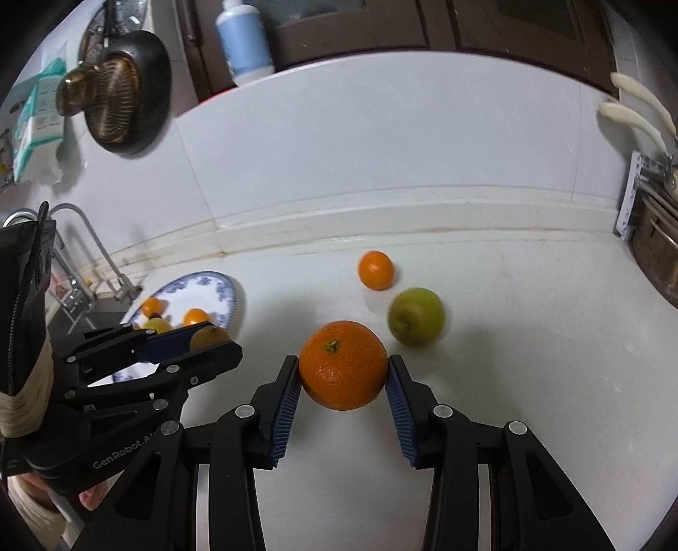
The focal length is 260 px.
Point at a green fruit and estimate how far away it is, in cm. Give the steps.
Position in the image: (418, 310)
Edge pixels: (416, 288), (416, 346)
Apparent size = 346 − 288 = 58 px
Actual size ≈ 4.7 cm
Depth = focal length × actual size ÷ apparent size = 260 × 4.7 ÷ 58 = 21.1 cm
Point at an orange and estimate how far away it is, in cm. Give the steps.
Position in the image: (342, 360)
Edge pixels: (298, 365), (387, 365)
Apparent size = 387 − 298 = 89 px
Actual size ≈ 3.7 cm
Depth = focal length × actual size ÷ apparent size = 260 × 3.7 ÷ 89 = 10.8 cm
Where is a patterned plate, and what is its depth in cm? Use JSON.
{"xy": [210, 291], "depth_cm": 32.4}
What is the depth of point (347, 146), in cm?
29.1
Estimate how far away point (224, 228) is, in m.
0.387
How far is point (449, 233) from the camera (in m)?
0.335
